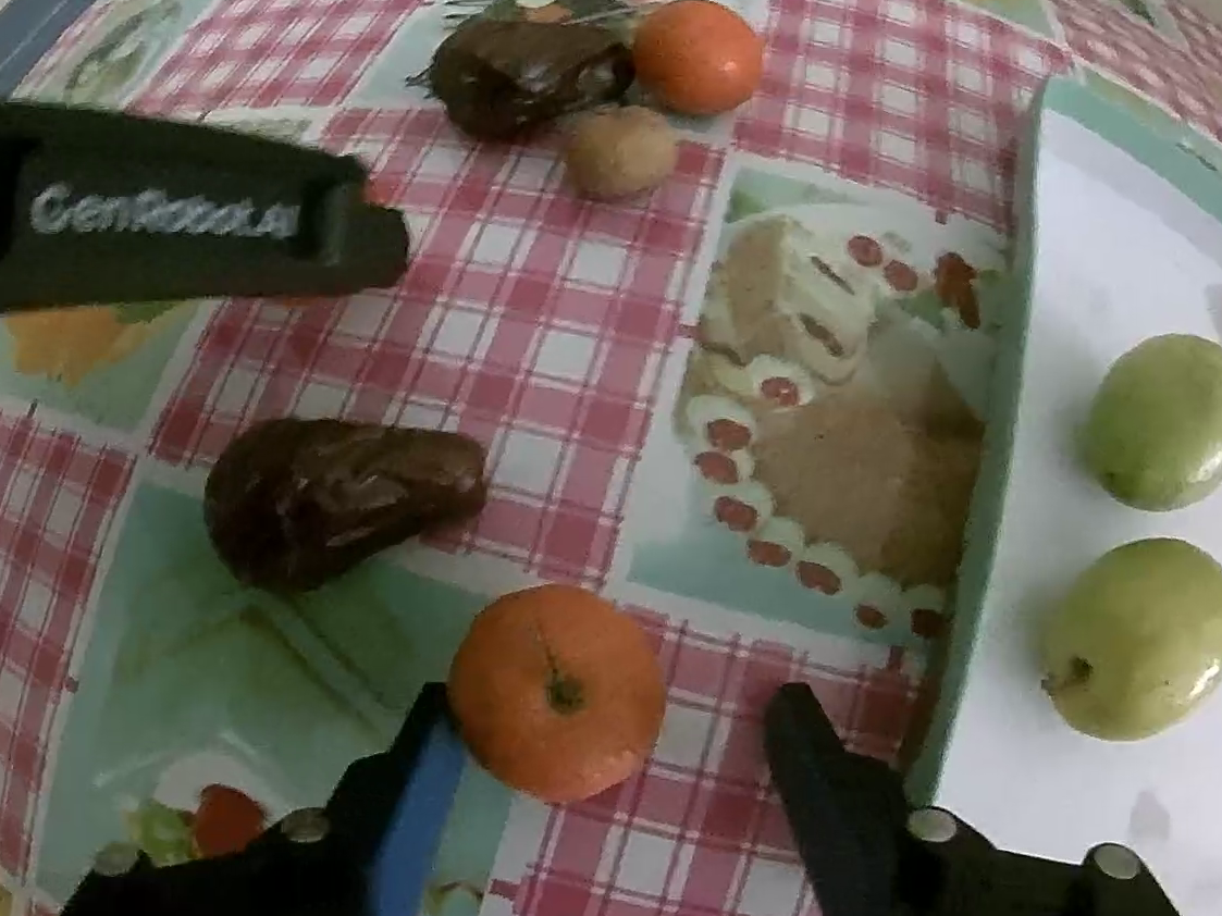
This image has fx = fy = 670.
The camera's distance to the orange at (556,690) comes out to 98 mm.
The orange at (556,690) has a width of 35 mm.
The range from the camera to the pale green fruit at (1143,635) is 90 mm.
